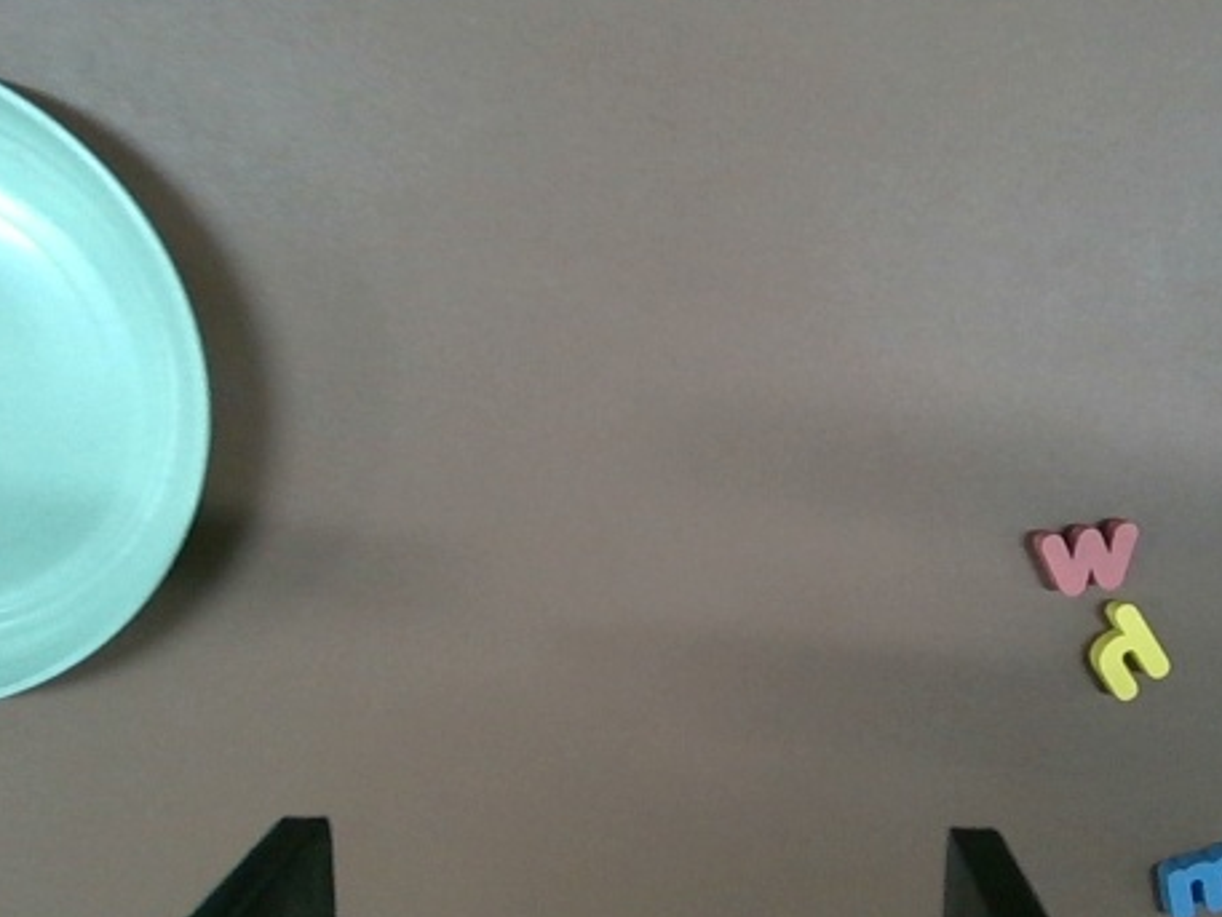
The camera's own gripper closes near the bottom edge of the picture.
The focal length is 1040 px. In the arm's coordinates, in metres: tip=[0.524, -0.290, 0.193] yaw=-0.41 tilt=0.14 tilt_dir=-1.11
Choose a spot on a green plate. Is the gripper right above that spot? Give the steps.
Green plate: at (22, 359)
Spot straight below the gripper: (614, 566)
Gap right in the picture ≈ -0.181 m
Gap up in the picture ≈ 0.077 m
Picture right, in the arm's axes = (cos(yaw), sin(yaw)) = (cos(-0.41), sin(-0.41)) = (0.917, -0.399)
Picture up, in the arm's axes = (-sin(yaw), cos(yaw)) = (0.399, 0.917)
Move = gap right × picture right + gap up × picture up = -0.181 × (0.917, -0.399) + 0.077 × (0.399, 0.917) = (-0.135, 0.143) m
New position = tip + move = (0.524, -0.290) + (-0.135, 0.143) = (0.389, -0.147) m
Distance to move = √((-0.135)² + 0.143²) = 0.197 m
Lined up (within 0.02 m)? 0.197 ≥ 0.02, so no
